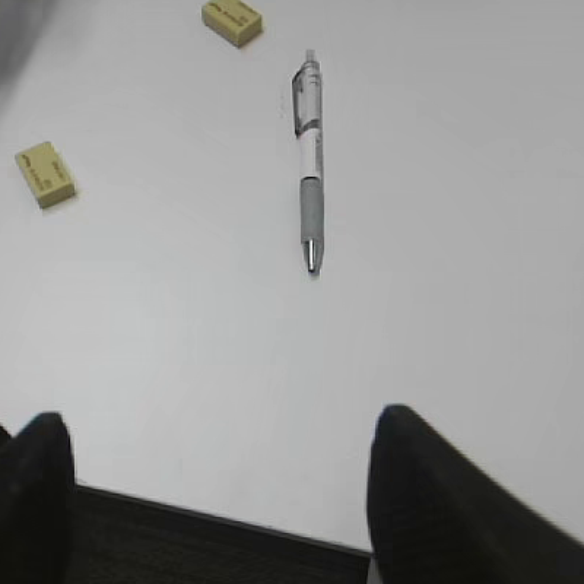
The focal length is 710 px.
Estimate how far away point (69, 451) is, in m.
0.117
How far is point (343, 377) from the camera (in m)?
0.346
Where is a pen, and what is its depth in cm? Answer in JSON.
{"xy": [305, 85], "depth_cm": 41.2}
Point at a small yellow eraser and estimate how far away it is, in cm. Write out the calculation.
Position in the image: (43, 167)
Opposite edges: (33, 148), (59, 200)
Apparent span = √((59 - 33)² + (200 - 148)²) = 58 px
Physical span ≈ 3.4 cm
Depth = focal length × physical span / apparent span = 710 × 3.4 / 58 = 41.6 cm
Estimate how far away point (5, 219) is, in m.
0.388
